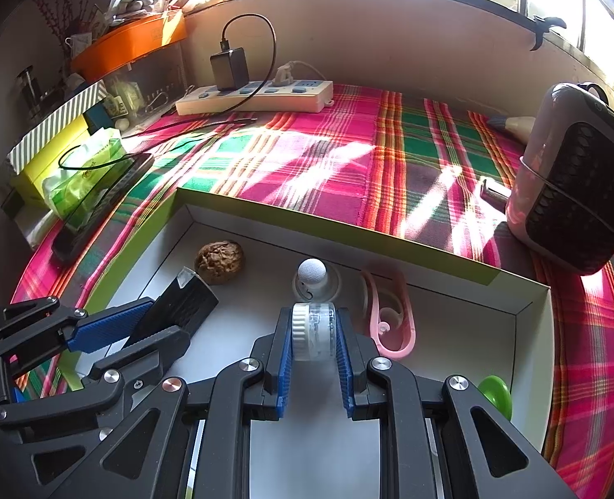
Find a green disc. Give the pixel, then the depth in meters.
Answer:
[497, 395], 0.075 meters

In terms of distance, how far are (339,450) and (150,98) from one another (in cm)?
59.9

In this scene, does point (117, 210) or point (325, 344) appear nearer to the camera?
point (325, 344)

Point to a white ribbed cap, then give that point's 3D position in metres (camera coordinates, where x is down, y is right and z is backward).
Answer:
(313, 332), at (0.034, 0.003, -0.101)

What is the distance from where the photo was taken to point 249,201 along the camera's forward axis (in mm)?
140

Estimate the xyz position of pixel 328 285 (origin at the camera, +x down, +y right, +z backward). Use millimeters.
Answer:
(18, 11, -125)

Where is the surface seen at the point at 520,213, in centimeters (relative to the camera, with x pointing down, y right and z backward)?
(-2.7, 15.4, -13.4)

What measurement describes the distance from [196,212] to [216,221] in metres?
0.02

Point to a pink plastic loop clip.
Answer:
(391, 321)

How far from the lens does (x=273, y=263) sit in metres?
0.15

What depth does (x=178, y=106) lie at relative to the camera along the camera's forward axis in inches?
13.51

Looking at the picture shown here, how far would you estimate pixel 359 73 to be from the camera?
36.6cm

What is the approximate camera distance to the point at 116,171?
255mm

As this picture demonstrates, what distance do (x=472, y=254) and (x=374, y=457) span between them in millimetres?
141

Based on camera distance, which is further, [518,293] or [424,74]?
[424,74]

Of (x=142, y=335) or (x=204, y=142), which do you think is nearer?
(x=142, y=335)

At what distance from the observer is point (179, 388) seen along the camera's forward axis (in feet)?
0.21

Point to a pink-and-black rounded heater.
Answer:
[573, 181]

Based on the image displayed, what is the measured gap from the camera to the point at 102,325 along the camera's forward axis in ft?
0.31

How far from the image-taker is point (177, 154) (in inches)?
10.27

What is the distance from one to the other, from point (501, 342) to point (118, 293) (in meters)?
0.23
